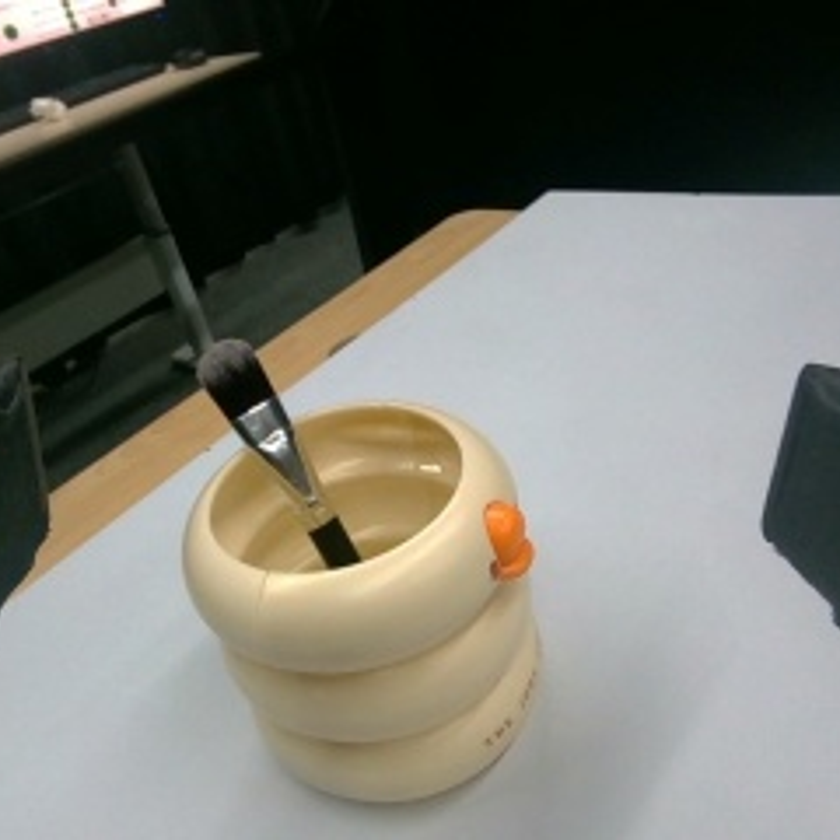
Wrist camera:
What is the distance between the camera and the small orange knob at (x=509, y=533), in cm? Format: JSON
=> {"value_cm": 20.6}
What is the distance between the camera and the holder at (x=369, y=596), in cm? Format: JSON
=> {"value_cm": 19.6}
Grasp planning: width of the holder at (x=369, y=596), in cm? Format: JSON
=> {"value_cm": 10.0}
